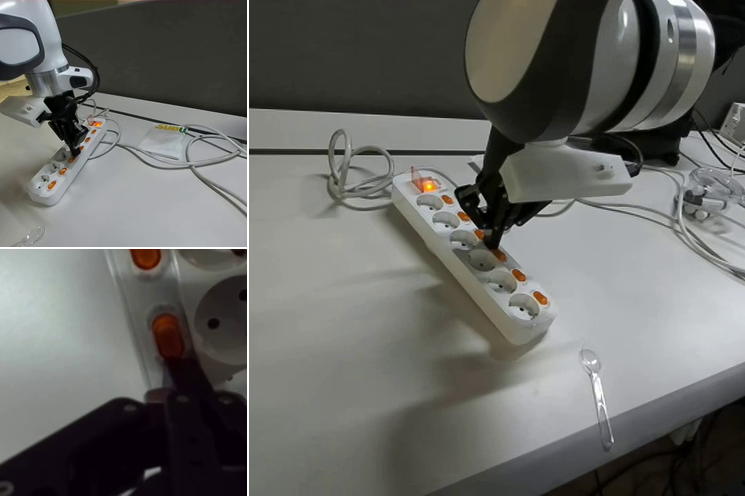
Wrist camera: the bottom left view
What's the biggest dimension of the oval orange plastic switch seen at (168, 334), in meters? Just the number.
0.021
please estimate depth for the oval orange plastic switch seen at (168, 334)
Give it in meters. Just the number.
0.163
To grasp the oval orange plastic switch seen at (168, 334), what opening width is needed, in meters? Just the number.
0.012
